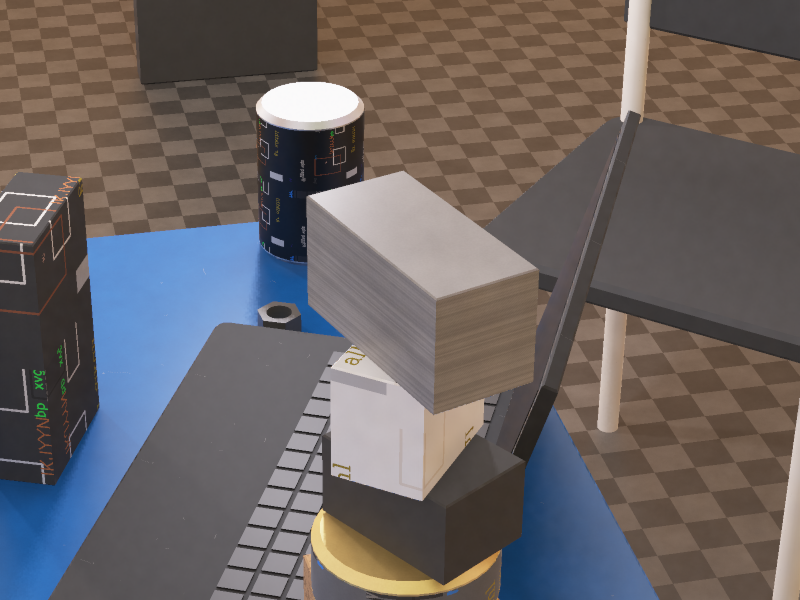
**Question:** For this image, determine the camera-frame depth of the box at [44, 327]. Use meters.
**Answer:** 1.09 m

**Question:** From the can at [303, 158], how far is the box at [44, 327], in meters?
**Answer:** 0.29 m

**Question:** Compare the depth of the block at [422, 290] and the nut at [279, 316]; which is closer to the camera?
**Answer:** the block

